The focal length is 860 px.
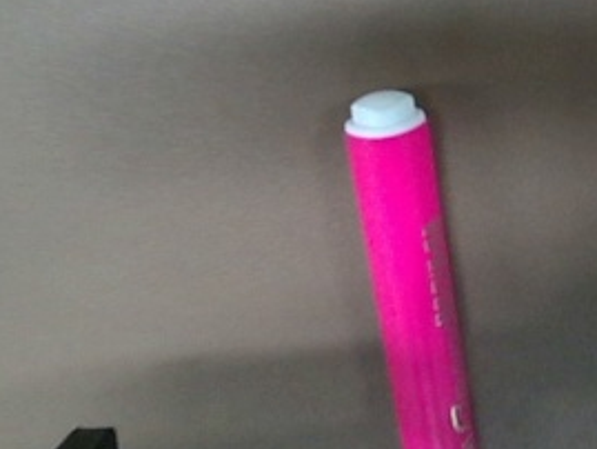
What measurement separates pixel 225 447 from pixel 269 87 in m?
0.080

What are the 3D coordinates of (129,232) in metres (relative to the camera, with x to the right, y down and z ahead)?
(-0.032, 0.001, 0.175)

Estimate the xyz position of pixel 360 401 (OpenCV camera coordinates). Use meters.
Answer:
(0.014, 0.036, 0.185)

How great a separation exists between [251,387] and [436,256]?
50mm

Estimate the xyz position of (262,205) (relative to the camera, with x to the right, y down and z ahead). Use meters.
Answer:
(-0.006, -0.004, 0.169)

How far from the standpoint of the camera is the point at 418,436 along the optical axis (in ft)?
0.579

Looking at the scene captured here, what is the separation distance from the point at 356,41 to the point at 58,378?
0.094 m

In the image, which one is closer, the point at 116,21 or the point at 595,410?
the point at 116,21

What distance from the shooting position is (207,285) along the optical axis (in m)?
0.178

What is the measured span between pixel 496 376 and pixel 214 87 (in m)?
0.082

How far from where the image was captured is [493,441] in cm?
18.6

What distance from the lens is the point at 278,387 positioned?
185 millimetres

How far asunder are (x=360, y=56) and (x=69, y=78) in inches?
2.11

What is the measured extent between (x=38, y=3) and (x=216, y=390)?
8.4 cm

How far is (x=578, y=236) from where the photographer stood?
165mm

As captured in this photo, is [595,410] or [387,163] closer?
[387,163]

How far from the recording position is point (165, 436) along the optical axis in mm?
193

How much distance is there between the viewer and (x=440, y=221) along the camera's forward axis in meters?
0.161

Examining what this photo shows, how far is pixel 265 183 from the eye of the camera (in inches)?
6.58

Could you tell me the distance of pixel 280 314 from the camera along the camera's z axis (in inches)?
7.01
